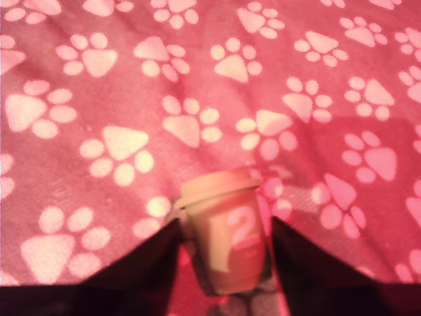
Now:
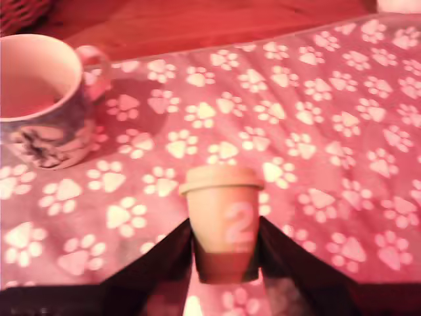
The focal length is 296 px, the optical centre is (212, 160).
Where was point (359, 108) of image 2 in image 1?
out of view
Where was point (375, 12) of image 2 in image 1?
out of view
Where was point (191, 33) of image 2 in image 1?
out of view
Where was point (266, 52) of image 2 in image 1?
out of view
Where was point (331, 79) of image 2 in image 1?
out of view
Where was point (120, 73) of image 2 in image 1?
out of view
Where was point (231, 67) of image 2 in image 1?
out of view
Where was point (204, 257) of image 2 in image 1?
moved
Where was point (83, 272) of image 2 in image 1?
out of view
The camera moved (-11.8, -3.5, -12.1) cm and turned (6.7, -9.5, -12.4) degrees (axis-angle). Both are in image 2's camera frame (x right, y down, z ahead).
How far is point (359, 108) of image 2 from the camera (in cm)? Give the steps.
In image 1: out of view, so can't triangulate
Depth ≈ 33.7 cm
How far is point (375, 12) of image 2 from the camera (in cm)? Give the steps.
In image 1: out of view, so can't triangulate
Depth ≈ 43.4 cm
